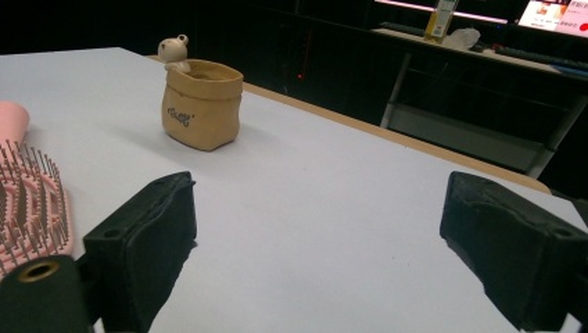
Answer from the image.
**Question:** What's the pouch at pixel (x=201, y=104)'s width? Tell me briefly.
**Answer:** About 7.9 cm, judging by the image.

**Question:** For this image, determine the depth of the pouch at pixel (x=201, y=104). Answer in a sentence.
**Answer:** It's about 29.3 cm away.

